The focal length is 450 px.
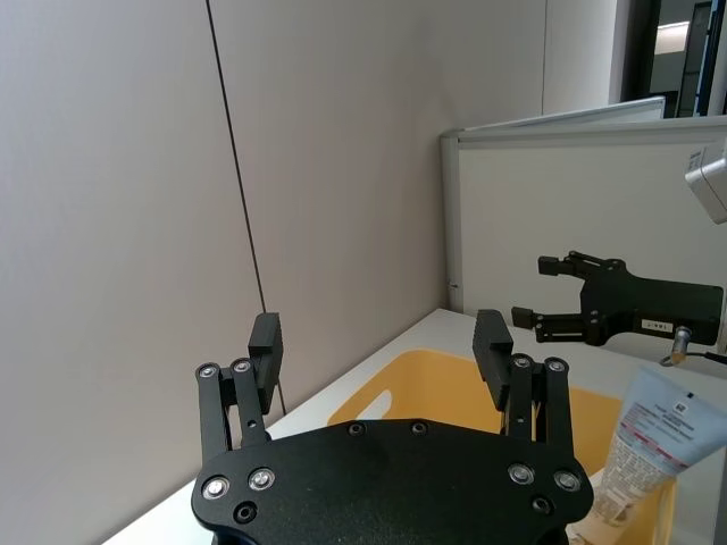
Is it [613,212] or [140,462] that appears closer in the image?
[140,462]

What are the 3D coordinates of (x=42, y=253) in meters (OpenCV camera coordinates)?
(-0.279, -0.018, 0.386)

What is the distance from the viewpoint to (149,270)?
471 mm

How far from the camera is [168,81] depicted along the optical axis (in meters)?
0.441

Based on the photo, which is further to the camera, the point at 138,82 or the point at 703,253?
the point at 703,253

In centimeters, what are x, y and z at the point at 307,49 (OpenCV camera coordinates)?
(-7.0, -28.5, 56.3)

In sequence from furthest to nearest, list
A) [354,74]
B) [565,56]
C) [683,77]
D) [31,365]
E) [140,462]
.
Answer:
[683,77]
[565,56]
[354,74]
[140,462]
[31,365]

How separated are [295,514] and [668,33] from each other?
8.736 feet

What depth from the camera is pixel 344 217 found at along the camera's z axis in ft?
2.306

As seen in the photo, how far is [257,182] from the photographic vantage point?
559 millimetres

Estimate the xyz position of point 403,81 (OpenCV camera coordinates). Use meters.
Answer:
(0.066, -0.309, 0.712)

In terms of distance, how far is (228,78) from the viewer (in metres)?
0.491

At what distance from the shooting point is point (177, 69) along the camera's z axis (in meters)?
0.445

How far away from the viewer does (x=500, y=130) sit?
766mm

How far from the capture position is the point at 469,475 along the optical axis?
0.120 metres

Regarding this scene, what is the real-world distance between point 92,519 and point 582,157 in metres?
0.800

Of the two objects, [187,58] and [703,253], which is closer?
[187,58]

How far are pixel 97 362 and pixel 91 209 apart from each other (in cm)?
15.3

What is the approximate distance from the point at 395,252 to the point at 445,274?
19.9 cm

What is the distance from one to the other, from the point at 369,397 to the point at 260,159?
322mm

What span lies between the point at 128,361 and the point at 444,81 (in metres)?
0.675

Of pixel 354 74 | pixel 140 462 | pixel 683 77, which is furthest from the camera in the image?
pixel 683 77

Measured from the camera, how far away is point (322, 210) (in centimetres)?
66.6
